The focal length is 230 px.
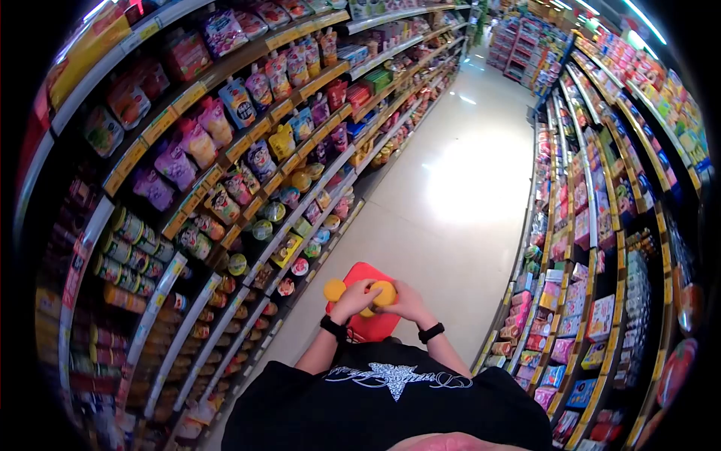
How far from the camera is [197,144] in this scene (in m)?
0.431

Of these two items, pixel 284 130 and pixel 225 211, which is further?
pixel 284 130

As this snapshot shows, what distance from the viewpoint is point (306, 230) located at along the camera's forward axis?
1.184m

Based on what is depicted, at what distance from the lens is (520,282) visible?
1266mm

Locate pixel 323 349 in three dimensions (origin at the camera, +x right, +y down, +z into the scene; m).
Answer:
(-0.082, 0.236, 0.391)

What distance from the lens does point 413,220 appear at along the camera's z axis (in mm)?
2215

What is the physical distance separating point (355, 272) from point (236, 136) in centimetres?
71.4

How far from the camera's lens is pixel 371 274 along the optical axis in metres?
0.963

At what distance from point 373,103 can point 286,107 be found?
645 mm

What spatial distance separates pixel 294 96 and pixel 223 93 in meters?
0.248

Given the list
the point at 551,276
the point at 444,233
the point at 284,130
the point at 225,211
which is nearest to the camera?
the point at 225,211

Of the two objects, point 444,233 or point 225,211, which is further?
point 444,233

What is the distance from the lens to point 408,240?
2.116m

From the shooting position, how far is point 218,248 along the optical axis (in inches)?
25.48

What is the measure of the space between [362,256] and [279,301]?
3.408 ft

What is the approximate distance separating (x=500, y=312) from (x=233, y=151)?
1.666 m

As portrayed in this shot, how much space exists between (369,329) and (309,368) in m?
0.619

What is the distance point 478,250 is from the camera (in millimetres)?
1706

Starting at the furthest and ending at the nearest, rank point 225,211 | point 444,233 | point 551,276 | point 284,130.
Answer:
point 444,233 → point 551,276 → point 284,130 → point 225,211

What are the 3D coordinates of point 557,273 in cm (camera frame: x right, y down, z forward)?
(118.1, 28.9, 102.8)

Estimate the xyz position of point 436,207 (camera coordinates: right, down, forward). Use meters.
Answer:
(0.744, -0.205, 2.356)

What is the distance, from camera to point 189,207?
1.530 ft

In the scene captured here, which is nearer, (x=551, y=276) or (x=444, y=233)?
(x=551, y=276)
